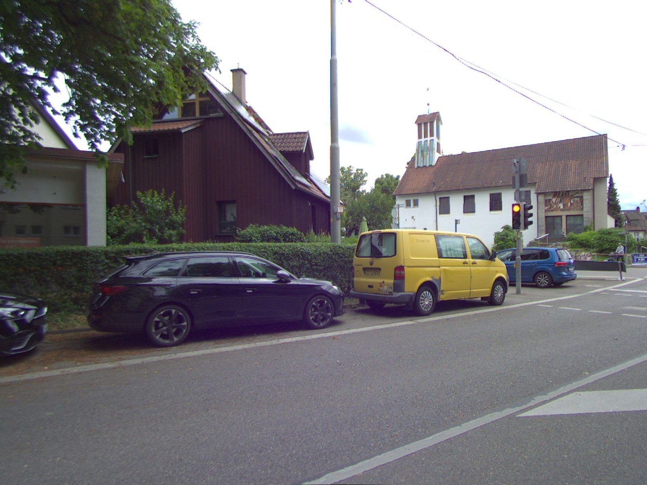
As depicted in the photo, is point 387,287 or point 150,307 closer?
point 150,307

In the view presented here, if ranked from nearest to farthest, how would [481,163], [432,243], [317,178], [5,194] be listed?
[432,243], [5,194], [317,178], [481,163]

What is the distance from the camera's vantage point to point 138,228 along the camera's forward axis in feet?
46.6

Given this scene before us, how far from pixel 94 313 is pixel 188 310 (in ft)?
4.23

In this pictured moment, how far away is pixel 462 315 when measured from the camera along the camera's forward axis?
27.9 ft

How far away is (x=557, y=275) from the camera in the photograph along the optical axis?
15.2m

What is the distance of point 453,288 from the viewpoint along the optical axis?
31.6 feet

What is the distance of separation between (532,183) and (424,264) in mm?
43835

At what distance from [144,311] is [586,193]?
1846 inches

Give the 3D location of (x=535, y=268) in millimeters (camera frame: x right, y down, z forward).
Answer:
(8750, 1030, 15942)

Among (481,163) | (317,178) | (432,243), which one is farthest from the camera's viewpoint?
(481,163)

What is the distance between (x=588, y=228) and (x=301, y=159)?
3273 cm

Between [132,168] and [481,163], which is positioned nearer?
[132,168]

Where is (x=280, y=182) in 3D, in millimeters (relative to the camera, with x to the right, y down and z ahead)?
(-1731, -2340, 16133)

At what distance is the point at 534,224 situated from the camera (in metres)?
46.0

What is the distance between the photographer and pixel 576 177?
42.3m

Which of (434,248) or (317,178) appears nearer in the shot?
(434,248)

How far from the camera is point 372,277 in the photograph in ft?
30.2

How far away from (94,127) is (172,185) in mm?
7280

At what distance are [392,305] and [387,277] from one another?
5.43 ft

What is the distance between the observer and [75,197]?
12.7 meters

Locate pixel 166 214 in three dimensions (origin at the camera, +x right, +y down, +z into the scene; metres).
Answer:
(-5.47, -0.95, 14.23)

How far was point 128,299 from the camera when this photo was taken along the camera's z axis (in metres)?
6.01
